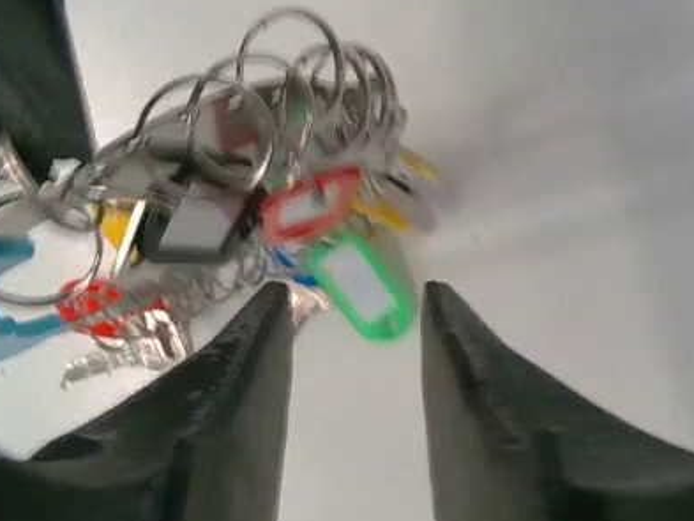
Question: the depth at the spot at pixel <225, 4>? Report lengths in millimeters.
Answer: Seen from the camera, the spot at pixel <225, 4> lies at a depth of 300 mm.

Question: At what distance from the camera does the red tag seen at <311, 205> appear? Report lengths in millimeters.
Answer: The camera sees the red tag seen at <311, 205> at a depth of 142 mm.

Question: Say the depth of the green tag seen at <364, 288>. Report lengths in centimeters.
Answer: The z-distance from the camera to the green tag seen at <364, 288> is 28 cm.

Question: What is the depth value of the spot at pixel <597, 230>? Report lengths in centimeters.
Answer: The range from the camera to the spot at pixel <597, 230> is 27 cm.

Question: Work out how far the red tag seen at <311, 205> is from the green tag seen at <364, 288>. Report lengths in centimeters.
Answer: In the real scene, the red tag seen at <311, 205> and the green tag seen at <364, 288> are separated by 14 cm, point to point.

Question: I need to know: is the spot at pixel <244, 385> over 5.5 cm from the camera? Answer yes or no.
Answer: yes

